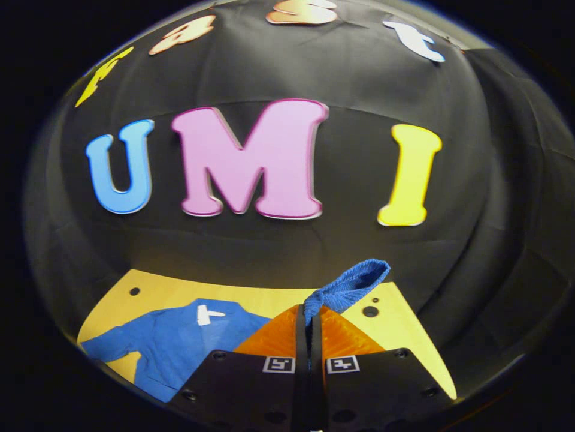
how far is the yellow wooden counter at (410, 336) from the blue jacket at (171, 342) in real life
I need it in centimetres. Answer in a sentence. The Euclidean distance from the blue jacket at (171, 342) to the yellow wooden counter at (410, 336) measures 68.5 centimetres.
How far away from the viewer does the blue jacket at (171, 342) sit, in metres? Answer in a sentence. Looking through the camera, the blue jacket at (171, 342) is about 0.354 metres away.
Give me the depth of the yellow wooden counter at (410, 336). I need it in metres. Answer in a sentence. The range from the camera to the yellow wooden counter at (410, 336) is 0.361 metres.
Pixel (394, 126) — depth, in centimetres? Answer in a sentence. Seen from the camera, pixel (394, 126) lies at a depth of 36.8 centimetres.
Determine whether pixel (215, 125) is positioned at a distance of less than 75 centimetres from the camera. Yep.
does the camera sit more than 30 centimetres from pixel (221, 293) Yep.
